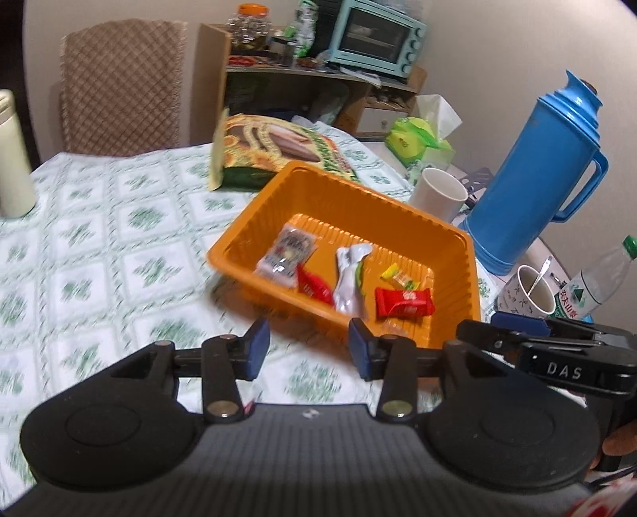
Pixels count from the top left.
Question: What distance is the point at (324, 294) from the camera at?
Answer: Roughly 10 in from the viewpoint.

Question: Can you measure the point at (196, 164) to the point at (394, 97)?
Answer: That's roughly 43 in.

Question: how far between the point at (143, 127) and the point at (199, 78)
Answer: They're about 12 in apart.

